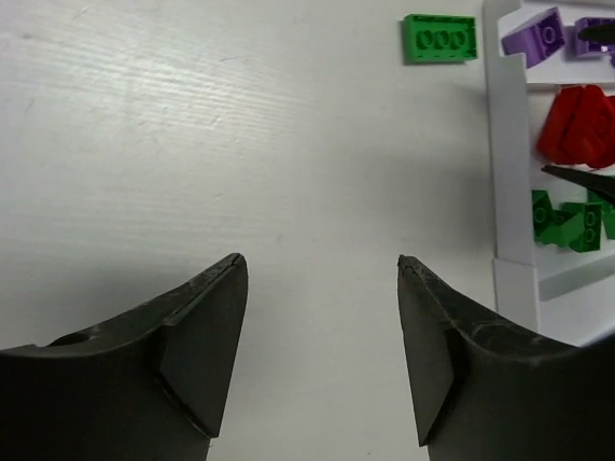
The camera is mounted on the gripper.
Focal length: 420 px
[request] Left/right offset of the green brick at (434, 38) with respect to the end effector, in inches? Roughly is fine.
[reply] 3 inches right
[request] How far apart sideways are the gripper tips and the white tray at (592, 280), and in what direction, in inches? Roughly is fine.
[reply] 10 inches right
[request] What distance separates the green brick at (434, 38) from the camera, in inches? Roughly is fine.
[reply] 12 inches
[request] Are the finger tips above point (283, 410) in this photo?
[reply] yes
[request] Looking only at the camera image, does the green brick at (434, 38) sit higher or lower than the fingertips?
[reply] higher
